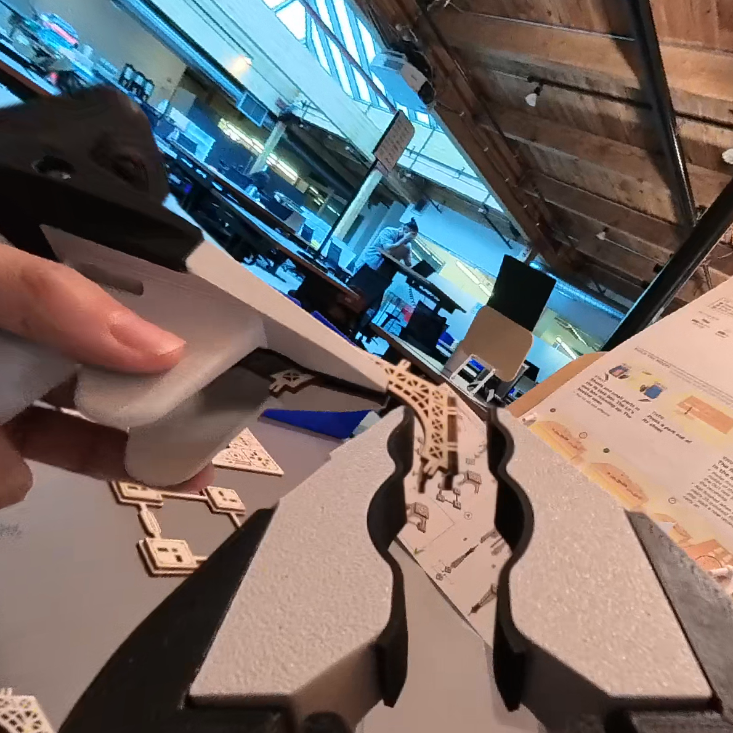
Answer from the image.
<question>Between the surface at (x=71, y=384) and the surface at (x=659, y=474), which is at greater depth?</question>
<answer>The surface at (x=659, y=474)</answer>
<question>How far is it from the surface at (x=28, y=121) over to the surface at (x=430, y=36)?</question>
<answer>6.299 metres</answer>
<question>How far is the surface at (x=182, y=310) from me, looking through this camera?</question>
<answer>0.155 metres</answer>
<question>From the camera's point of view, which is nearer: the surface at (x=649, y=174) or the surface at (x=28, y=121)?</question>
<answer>The surface at (x=28, y=121)</answer>
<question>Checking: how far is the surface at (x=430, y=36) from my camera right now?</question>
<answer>5.621 metres</answer>
